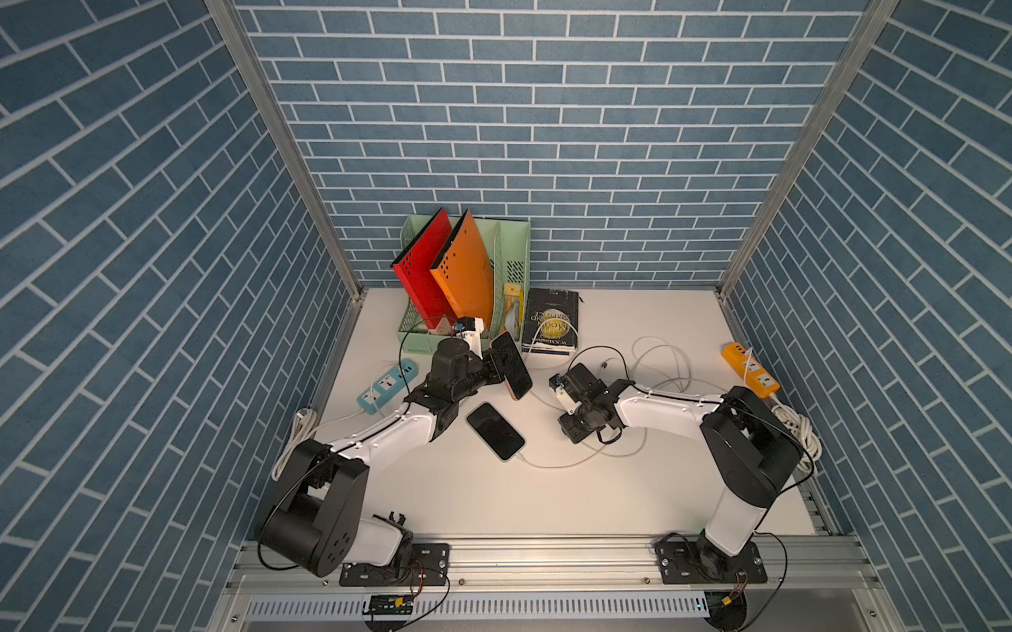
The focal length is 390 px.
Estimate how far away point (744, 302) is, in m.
1.196
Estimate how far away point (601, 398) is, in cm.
69.2
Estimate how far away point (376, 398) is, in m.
0.949
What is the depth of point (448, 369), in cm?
65.7
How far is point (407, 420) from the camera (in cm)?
58.1
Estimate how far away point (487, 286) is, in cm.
107.2
